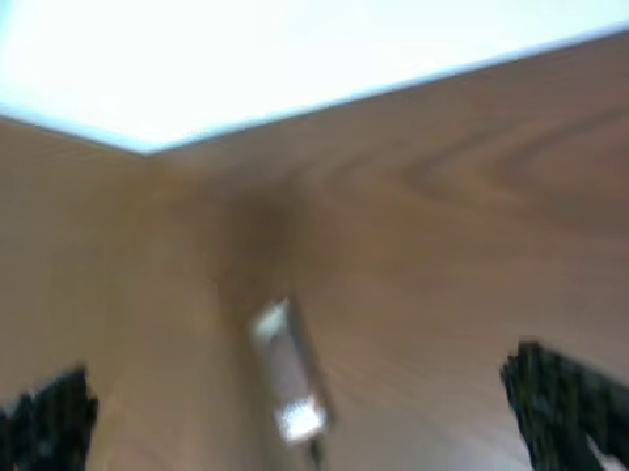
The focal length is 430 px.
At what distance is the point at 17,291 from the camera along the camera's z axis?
802 millimetres

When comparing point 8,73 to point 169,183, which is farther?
point 169,183

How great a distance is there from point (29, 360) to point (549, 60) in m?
0.989

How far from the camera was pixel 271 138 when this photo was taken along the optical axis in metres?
0.634

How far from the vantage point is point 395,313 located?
0.448 metres

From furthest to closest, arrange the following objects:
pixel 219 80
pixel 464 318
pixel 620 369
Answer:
pixel 219 80 → pixel 464 318 → pixel 620 369

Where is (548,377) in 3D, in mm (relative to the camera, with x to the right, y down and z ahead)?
(43, 26, 82)

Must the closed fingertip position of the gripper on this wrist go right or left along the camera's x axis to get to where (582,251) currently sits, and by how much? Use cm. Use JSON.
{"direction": "right", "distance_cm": 21.3}

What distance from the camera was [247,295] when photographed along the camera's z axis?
2.040 ft

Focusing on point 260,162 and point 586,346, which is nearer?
point 586,346

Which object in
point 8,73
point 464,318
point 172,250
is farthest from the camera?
point 172,250

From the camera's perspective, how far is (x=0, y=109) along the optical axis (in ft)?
2.506

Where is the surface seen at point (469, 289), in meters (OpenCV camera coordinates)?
(0.140, 0.049, 0.398)

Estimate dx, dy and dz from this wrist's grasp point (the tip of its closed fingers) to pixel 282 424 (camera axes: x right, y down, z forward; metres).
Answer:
(-0.033, 0.201, 0.433)

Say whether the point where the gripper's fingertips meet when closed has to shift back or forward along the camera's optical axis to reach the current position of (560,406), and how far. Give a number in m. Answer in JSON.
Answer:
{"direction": "back", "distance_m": 0.017}

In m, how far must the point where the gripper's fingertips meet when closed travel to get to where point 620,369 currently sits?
0.321

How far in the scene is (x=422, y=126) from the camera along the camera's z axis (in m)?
0.457

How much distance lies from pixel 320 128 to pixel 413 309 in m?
0.267

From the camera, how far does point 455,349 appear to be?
40.0 centimetres

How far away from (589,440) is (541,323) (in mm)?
317

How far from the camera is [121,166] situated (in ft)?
3.068

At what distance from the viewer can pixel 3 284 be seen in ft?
2.571

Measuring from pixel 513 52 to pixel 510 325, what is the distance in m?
0.244

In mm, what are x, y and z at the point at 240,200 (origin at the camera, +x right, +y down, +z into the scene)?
(-118, -55, 666)

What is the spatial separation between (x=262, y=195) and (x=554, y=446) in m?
0.569

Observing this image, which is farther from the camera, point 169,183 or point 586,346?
point 169,183

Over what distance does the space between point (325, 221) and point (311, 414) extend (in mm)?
229
